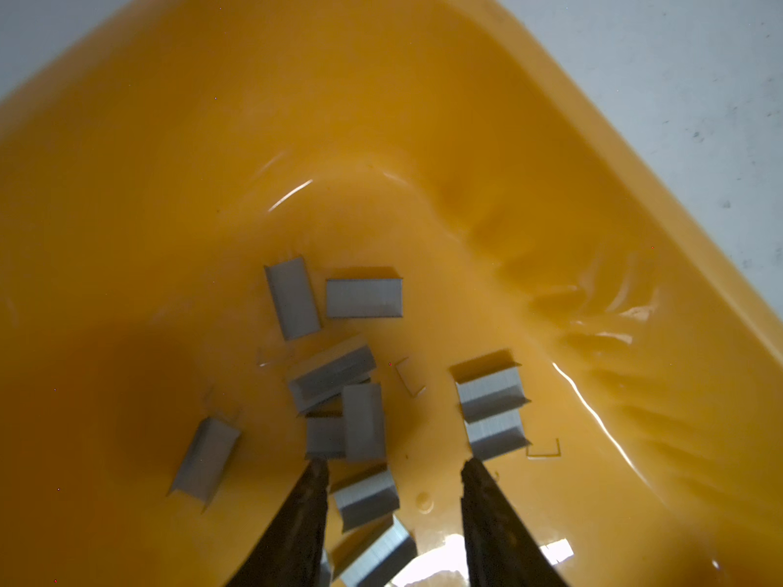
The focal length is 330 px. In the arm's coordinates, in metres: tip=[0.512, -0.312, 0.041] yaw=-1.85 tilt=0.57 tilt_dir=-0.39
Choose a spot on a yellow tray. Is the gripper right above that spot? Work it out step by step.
Yellow tray: at (129, 152)
Spot straight below the gripper: (386, 450)
Gap right in the image ~ -0.057 m
Gap up in the image ~ 0.074 m
Image right, in the arm's axes = (cos(yaw), sin(yaw)) = (cos(-1.85), sin(-1.85)) = (-0.276, -0.961)
Image up, in the arm's axes = (-sin(yaw), cos(yaw)) = (0.961, -0.276)
Move = gap right * image right + gap up * image up = -0.057 * (-0.276, -0.961) + 0.074 * (0.961, -0.276) = (0.087, 0.034) m
Goal = tip + move = (0.512, -0.312) + (0.087, 0.034) = (0.599, -0.278) m
Distance to move = sqrt(0.087**2 + 0.034**2) = 0.093 m
Lined up (within 0.02 m)? 0.093 >= 0.02, so no
